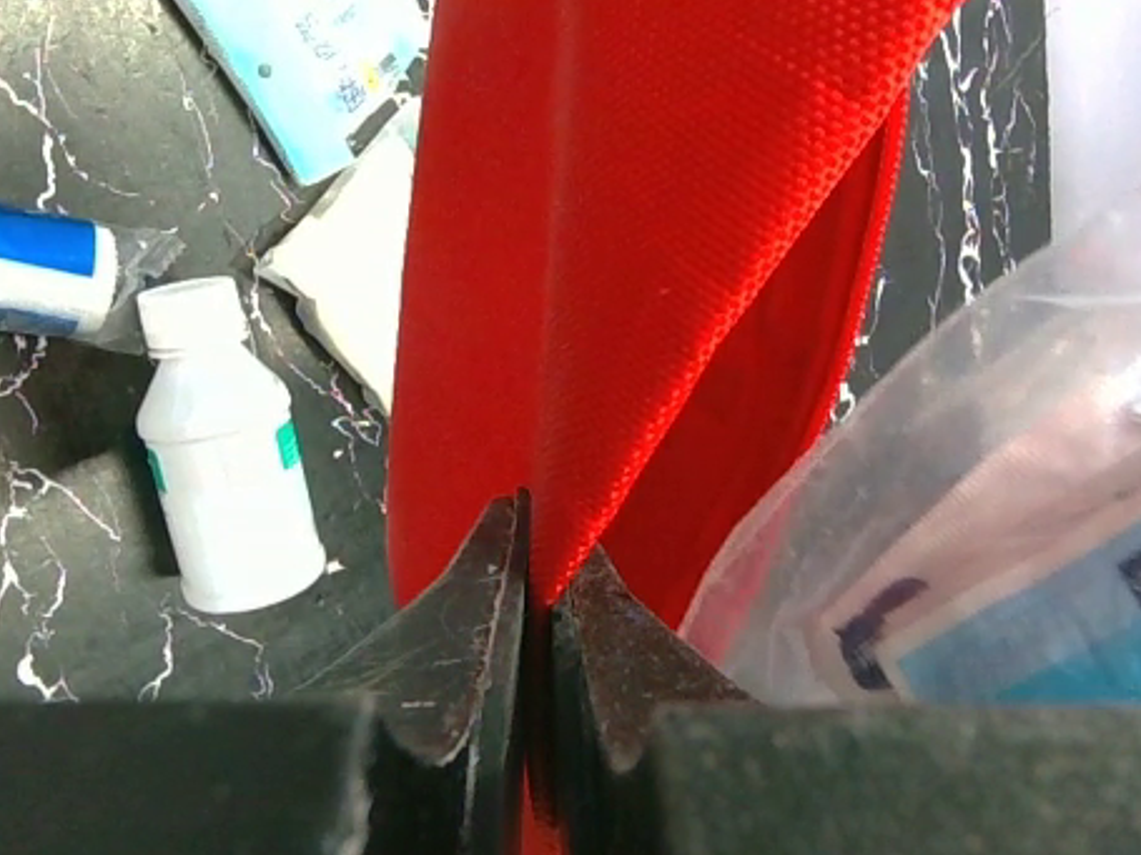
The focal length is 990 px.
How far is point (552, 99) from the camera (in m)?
0.113
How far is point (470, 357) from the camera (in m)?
0.148
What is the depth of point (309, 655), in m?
0.366
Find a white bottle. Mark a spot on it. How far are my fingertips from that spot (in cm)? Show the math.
Where the fingertips would meet: at (539, 520), depth ≈ 14.9 cm
White bottle: at (214, 424), depth ≈ 28.7 cm
Ahead = object depth − fingertip depth = 28.7 − 14.9 = 13.8 cm
Right of the fingertips ≈ -9.7 cm
Down from the fingertips ≈ -1.0 cm
Straight-line distance = √(ahead² + right² + down²) = √(13.8² + (-9.7)² + (-1.0)²) = 16.9 cm
